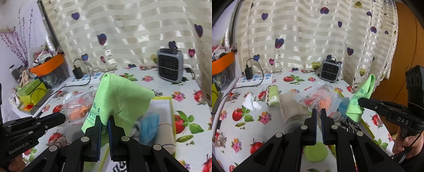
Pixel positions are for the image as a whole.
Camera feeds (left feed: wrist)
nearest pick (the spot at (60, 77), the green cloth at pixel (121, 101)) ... the green cloth at pixel (121, 101)
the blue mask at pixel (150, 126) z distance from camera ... 16 cm
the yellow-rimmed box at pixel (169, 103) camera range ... 23 cm
